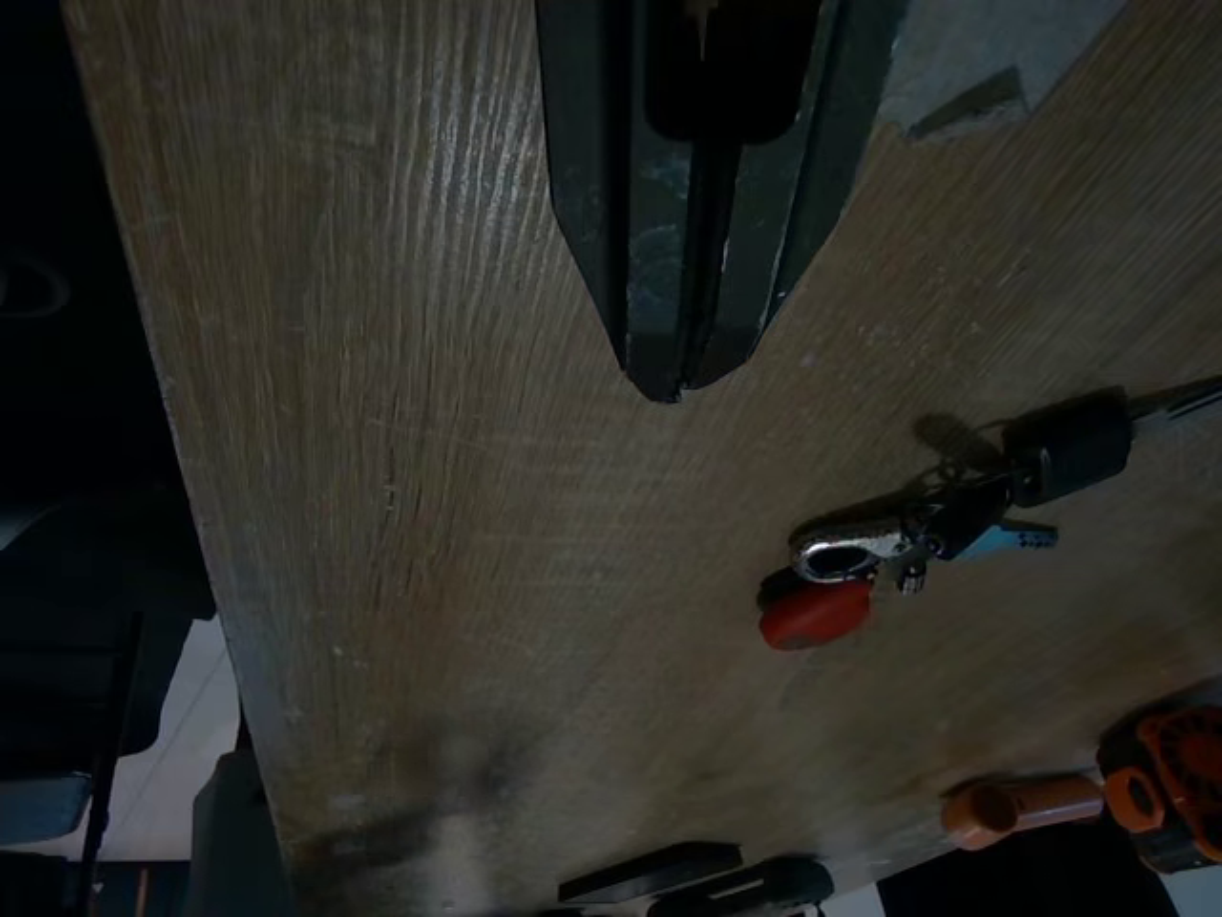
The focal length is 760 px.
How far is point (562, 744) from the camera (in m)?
0.367
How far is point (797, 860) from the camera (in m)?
0.688
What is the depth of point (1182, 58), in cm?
12.8
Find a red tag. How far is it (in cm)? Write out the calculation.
Position in the image: (814, 616)
Edges: (763, 635), (871, 591)
Size in the image = √((871 − 763)² + (635 − 591)²) = 117 px
Actual size ≈ 3.9 cm
Distance = focal length × actual size / size in the image = 760 × 3.9 / 117 = 25.3 cm
